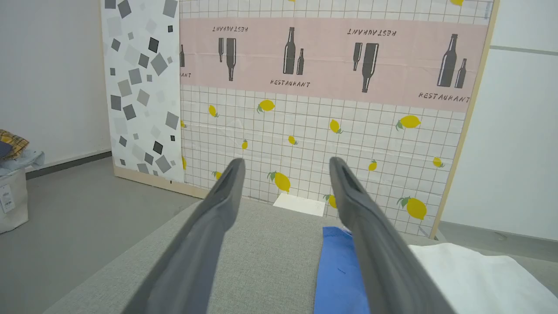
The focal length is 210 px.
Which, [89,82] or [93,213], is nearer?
[93,213]

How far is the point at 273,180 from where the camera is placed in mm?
1081

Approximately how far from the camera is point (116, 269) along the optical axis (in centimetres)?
32.1

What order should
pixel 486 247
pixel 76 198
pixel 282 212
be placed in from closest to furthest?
pixel 282 212 → pixel 486 247 → pixel 76 198

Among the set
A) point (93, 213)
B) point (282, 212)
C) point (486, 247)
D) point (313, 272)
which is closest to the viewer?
point (313, 272)

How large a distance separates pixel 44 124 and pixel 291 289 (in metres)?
1.910

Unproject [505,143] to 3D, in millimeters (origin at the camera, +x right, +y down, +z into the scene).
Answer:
(1028, -23, 913)

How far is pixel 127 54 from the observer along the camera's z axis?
3.749 feet

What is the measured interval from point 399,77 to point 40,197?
1.971m

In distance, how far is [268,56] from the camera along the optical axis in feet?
3.084

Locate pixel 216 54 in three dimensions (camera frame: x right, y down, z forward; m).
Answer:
(-0.284, -0.444, 1.004)

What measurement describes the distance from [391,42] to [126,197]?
1555 mm

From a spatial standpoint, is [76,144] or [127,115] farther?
[76,144]

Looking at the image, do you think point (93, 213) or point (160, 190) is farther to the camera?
point (160, 190)

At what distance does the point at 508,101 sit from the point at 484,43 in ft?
1.150

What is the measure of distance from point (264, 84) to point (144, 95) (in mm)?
716

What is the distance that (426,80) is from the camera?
79.6cm

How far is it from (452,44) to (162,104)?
133.5cm

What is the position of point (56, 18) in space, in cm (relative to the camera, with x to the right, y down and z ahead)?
(-141.7, -83.3, 127.7)

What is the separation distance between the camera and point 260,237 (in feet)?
1.361

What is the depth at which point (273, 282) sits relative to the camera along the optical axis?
31.6 centimetres

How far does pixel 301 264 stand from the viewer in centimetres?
35.2

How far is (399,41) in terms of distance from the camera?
794 millimetres
